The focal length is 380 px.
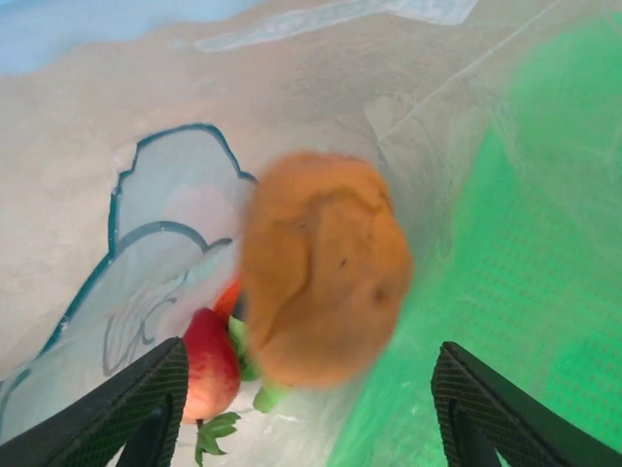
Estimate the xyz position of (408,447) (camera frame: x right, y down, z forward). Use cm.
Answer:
(7.6, 16.4, 28.9)

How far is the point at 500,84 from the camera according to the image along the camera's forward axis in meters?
0.308

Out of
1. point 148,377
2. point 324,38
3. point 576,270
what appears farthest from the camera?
point 324,38

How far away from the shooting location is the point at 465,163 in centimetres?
30.6

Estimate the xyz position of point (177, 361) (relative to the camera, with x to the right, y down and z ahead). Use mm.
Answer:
(-30, 30, 87)

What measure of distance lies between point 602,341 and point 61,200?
467 mm

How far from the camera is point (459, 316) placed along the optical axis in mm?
293

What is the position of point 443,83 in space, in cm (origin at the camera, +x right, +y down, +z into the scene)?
(11.2, -12.3, 31.6)

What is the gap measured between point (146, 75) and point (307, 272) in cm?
26.0

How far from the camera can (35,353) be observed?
1.132 feet

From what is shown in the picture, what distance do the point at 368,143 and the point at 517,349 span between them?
197 mm

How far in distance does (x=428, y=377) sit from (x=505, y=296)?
8.5cm

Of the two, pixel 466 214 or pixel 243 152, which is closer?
pixel 466 214

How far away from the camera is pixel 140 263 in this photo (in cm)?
33.9

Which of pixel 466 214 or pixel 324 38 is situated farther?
pixel 324 38

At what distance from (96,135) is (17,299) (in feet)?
0.555

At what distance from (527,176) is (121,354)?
1.205 feet

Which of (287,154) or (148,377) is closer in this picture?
(148,377)

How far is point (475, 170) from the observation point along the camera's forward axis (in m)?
0.304

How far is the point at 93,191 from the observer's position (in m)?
0.354

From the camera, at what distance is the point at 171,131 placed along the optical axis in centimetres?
34.9

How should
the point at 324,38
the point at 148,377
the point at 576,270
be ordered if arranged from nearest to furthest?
the point at 148,377 < the point at 576,270 < the point at 324,38

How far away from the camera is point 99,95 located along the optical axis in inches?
14.36
